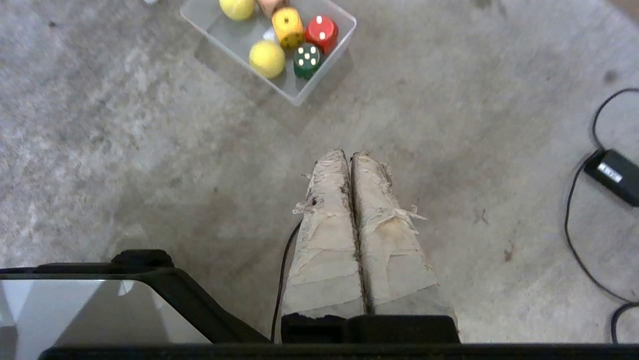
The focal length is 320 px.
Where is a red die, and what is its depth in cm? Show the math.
Pixel: (320, 34)
Edges: (309, 22), (336, 44)
Size in the image = √((336 - 309)² + (44 - 22)²) = 35 px
Actual size ≈ 5.9 cm
Depth = focal length · actual size / size in the image = 320 · 5.9 / 35 = 53.9 cm
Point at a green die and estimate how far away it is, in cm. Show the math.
Pixel: (307, 58)
Edges: (303, 77), (311, 43)
Size in the image = √((311 - 303)² + (77 - 43)²) = 35 px
Actual size ≈ 5.8 cm
Depth = focal length · actual size / size in the image = 320 · 5.8 / 35 = 53.0 cm
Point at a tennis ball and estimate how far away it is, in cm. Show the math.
Pixel: (267, 56)
Edges: (267, 40), (267, 77)
Size in the image = 77 - 40 = 37 px
Actual size ≈ 6.2 cm
Depth = focal length · actual size / size in the image = 320 · 6.2 / 37 = 53.6 cm
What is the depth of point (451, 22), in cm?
60.5
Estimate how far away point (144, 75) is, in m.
0.621
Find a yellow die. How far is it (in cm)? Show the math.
Pixel: (287, 20)
Edges: (275, 32), (302, 23)
Size in the image = √((302 - 275)² + (32 - 23)²) = 28 px
Actual size ≈ 4.9 cm
Depth = focal length · actual size / size in the image = 320 · 4.9 / 28 = 56.0 cm
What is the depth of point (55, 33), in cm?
63.6
